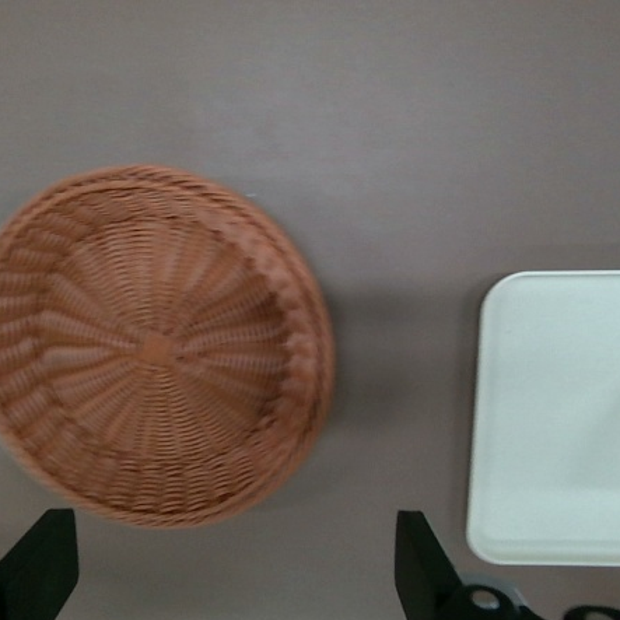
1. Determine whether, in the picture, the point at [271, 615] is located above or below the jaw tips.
Below.
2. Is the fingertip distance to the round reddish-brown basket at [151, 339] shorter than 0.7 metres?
Yes.
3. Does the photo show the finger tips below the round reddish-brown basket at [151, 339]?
Yes.
